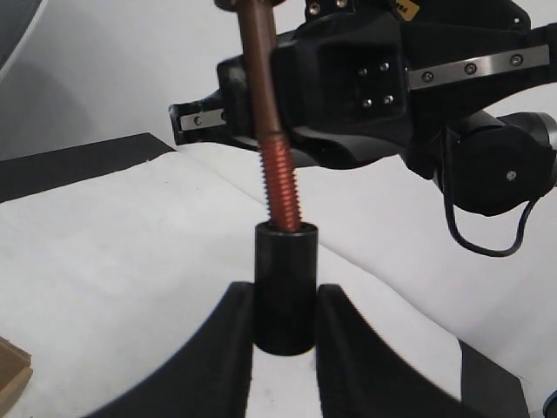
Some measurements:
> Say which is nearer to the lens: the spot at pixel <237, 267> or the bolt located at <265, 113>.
The bolt located at <265, 113>.
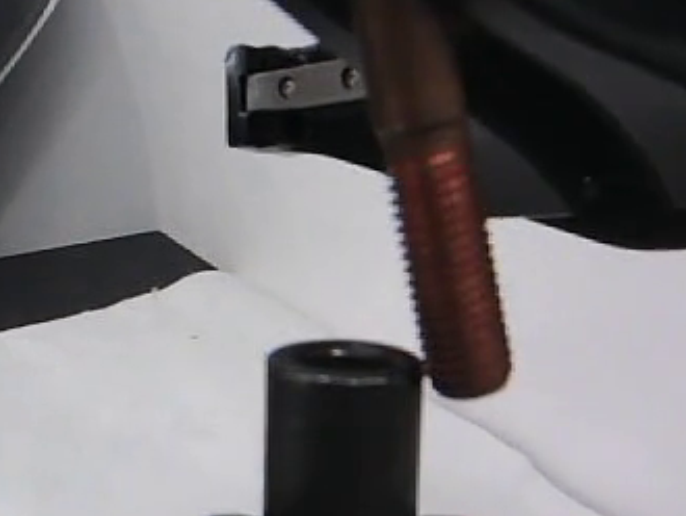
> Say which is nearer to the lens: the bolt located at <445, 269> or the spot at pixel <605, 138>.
The bolt located at <445, 269>.
